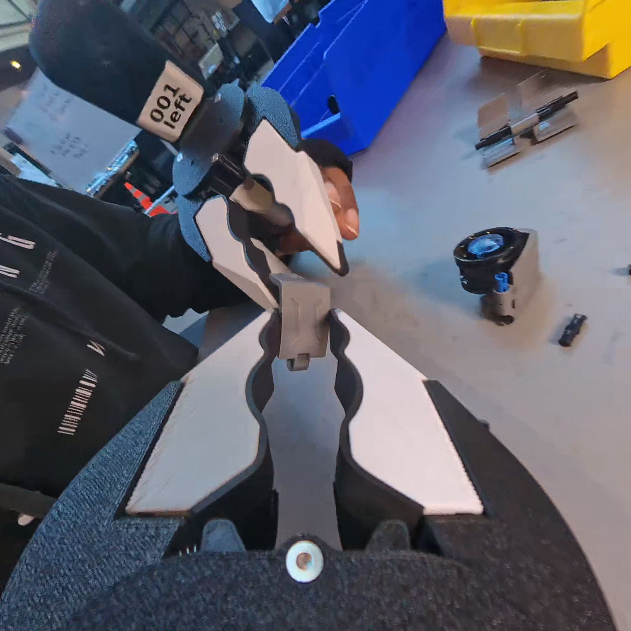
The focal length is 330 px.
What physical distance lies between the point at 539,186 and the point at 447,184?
7.4cm

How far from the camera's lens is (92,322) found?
28.0 centimetres

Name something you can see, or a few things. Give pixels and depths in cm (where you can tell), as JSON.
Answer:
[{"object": "grey table", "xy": [471, 399]}, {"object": "black-and-blue round assembly", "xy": [492, 266], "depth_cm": 16.4}, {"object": "grey plate assembly", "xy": [527, 128], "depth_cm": 25.0}, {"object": "blue bin", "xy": [363, 55], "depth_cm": 38.7}]

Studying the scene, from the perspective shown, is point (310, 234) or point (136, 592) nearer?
point (136, 592)

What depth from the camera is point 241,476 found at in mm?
65

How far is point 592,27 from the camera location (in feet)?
0.716

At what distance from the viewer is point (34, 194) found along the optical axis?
346 mm

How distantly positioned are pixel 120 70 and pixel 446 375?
234mm

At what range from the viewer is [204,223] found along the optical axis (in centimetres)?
20.7

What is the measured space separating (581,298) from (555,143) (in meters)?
0.135

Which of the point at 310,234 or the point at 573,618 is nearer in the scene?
the point at 573,618

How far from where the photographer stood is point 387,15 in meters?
0.405

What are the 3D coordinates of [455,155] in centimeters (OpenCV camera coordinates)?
(11.9, -13.4, 30.3)

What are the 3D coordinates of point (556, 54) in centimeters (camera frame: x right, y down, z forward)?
(16.3, -17.4, 24.7)

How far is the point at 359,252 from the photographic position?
301mm

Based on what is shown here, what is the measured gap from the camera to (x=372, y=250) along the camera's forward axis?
0.953 ft

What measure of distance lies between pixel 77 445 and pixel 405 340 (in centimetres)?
22.7
